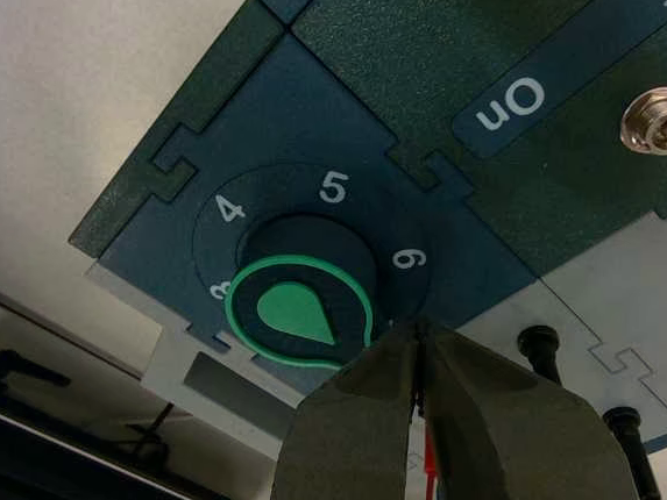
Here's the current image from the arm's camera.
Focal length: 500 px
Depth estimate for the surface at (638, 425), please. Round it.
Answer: About 17 centimeters.
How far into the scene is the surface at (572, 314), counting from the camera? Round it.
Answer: About 15 centimeters.
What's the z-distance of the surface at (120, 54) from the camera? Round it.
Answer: About 21 centimeters.
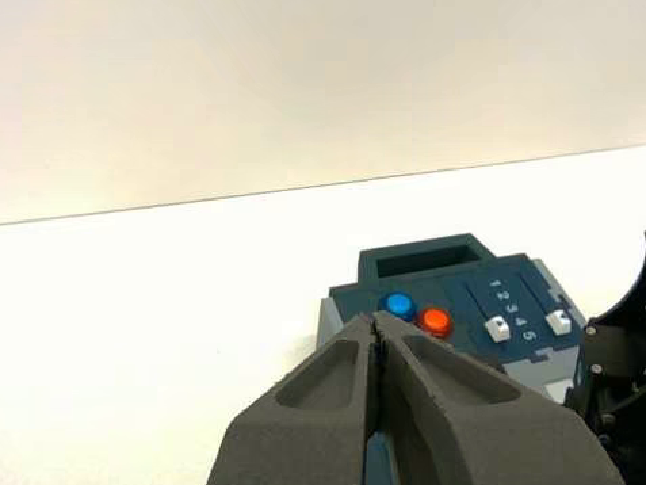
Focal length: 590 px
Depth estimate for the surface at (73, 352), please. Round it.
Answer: About 55 centimeters.
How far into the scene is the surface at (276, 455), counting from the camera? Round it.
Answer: About 8 centimeters.
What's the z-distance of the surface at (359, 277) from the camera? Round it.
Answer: About 55 centimeters.
